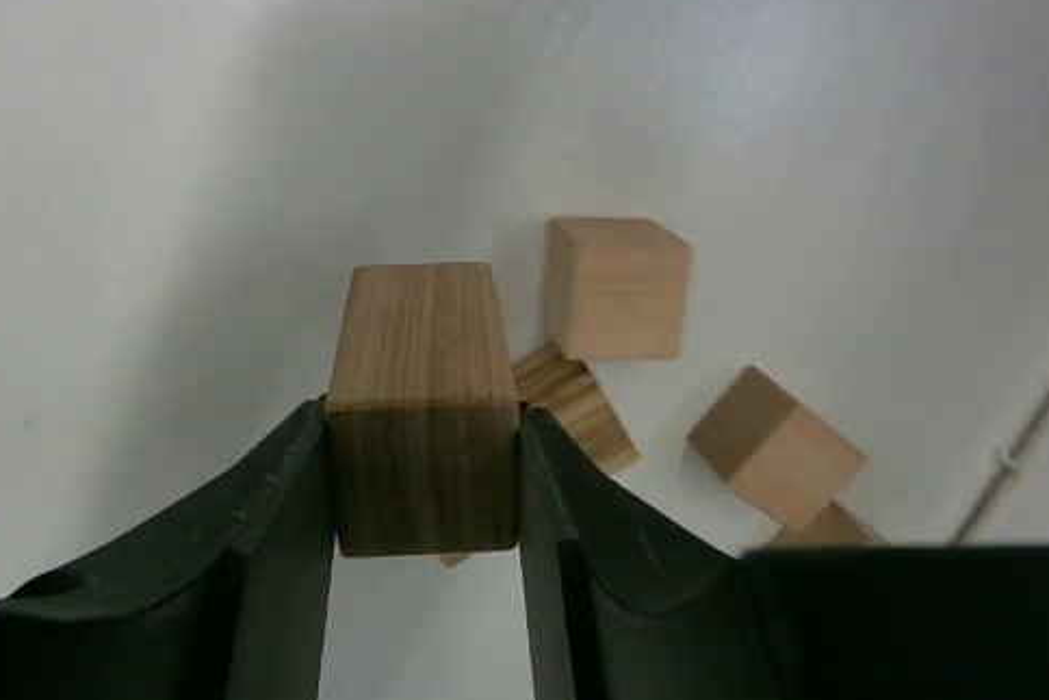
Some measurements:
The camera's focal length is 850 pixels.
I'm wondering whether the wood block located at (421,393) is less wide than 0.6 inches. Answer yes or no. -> No
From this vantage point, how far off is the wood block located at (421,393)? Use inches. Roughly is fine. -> About 5 inches
